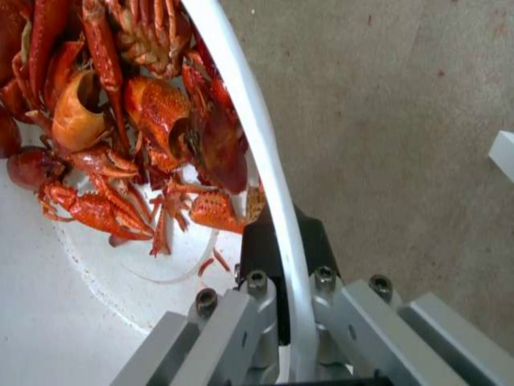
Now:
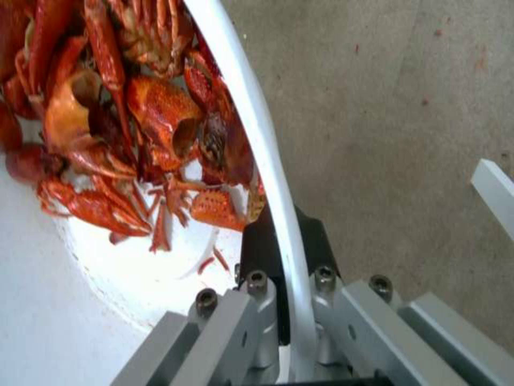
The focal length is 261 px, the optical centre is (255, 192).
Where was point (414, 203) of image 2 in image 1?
[429, 180]
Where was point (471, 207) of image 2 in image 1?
[489, 182]
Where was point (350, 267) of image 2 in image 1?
[362, 248]
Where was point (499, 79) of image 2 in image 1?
out of view
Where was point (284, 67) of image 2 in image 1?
[292, 41]
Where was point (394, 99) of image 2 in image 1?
[409, 72]
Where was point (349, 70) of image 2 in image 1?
[362, 42]
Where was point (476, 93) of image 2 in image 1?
[496, 61]
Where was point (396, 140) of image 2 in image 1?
[410, 114]
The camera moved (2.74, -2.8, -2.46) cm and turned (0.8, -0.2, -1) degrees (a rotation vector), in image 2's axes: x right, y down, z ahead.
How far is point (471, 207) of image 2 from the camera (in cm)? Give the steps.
In image 1: (489, 182)
Lens distortion: small
Corrected for the turn = (489, 182) rotated by (-0.8, 0.2, 1) degrees = (491, 190)
Parallax in x = 491 - 471 = 20 px
Pixels from centre = 491 - 255 = 236 px
Depth = (focal length × move right - pixels from centre × move ahead) / parallax = (261 × 2.74 - 236 × (-2.46)) / 20 = (715.14 - (-580.56)) / 20 = 1295.7 / 20 = 64.8 cm
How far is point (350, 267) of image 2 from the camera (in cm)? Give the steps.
In image 1: (362, 248)
Lens distortion: small, but non-square pixels can throw off triangulation
Estimated depth ≈ 77.0 cm
